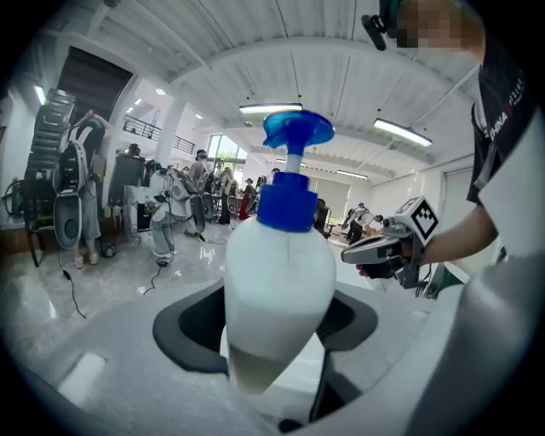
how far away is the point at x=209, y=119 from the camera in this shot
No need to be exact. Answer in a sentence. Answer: The distance between the lens and the point at x=209, y=119 is 2.7 meters.
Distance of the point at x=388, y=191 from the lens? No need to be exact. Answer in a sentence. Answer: The point at x=388, y=191 has a depth from the camera of 4.0 meters.
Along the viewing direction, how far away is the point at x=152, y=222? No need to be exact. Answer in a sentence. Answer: Along the camera's viewing axis, the point at x=152, y=222 is 1.2 meters out.
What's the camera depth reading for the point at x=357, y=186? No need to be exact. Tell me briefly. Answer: The depth at the point at x=357, y=186 is 5.5 meters.
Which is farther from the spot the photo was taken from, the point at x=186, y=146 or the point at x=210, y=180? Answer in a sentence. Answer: Between the point at x=186, y=146 and the point at x=210, y=180, the greater distance from the camera belongs to the point at x=186, y=146.
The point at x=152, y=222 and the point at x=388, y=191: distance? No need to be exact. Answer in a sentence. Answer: The point at x=388, y=191 lies at a distance from the point at x=152, y=222 of about 6.8 meters.
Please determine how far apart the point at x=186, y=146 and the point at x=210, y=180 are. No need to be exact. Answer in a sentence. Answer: A string stretched from the point at x=186, y=146 to the point at x=210, y=180 would measure 8.9 meters.
